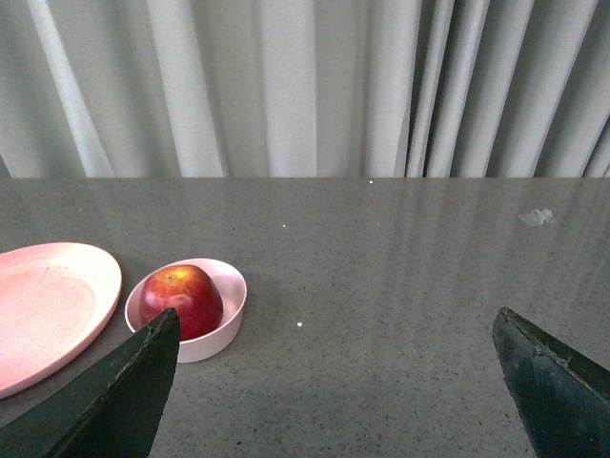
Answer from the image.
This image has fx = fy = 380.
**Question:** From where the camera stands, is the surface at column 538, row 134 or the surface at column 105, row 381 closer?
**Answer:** the surface at column 105, row 381

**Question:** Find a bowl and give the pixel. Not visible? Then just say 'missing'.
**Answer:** column 222, row 337

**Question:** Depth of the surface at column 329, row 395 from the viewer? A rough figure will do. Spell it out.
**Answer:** thirty-four centimetres

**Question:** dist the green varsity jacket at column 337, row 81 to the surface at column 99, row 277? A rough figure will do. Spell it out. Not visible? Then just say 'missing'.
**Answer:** missing

